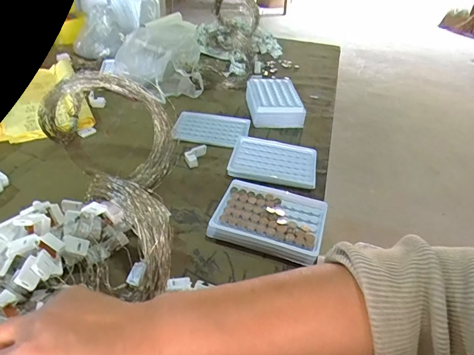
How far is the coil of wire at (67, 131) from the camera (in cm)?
52.0
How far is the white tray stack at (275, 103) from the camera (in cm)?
73.4
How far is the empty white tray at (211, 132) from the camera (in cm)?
66.0
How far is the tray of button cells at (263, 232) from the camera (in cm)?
46.6
